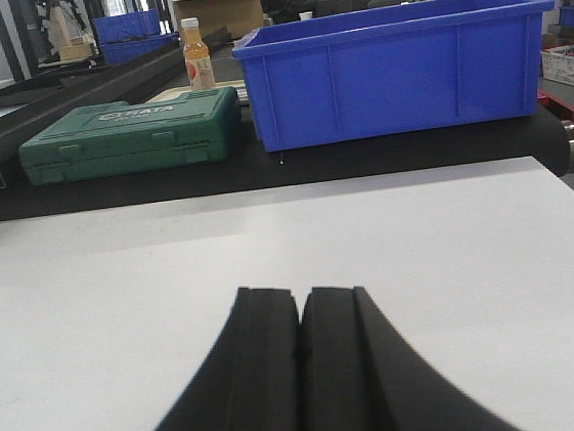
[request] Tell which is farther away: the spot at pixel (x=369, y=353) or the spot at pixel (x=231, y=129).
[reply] the spot at pixel (x=231, y=129)
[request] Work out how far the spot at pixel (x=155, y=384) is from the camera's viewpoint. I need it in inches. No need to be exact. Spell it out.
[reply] seventeen inches
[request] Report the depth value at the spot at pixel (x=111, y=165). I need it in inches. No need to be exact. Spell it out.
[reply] thirty-three inches
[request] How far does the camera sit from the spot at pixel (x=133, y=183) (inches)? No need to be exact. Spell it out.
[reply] thirty-three inches
